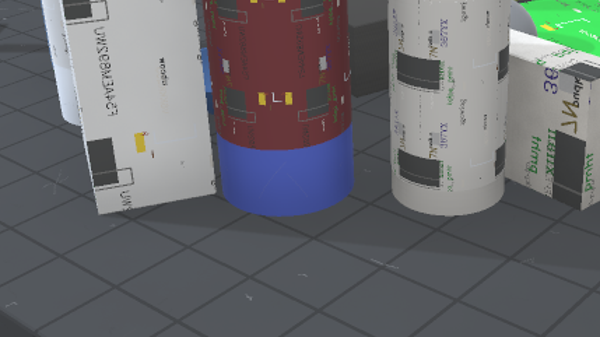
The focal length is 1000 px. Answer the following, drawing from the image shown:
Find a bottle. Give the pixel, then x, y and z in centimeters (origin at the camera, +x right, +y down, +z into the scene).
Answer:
[449, 28], at (7.3, -6.9, 48.6)

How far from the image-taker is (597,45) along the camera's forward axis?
0.661 metres

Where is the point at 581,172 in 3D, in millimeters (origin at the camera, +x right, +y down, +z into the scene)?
(149, 2, 520)

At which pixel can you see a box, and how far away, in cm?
[562, 120], 51.8 cm

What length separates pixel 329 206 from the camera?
1.809ft

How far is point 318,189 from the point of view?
54.3 cm

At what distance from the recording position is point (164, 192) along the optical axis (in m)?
0.564

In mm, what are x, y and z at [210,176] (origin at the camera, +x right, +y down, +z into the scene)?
(-50, 5, 567)

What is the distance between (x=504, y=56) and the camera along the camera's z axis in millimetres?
507

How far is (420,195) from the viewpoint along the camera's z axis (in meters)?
0.535

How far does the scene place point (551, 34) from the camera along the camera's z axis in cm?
68.5

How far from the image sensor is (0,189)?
1.950 feet
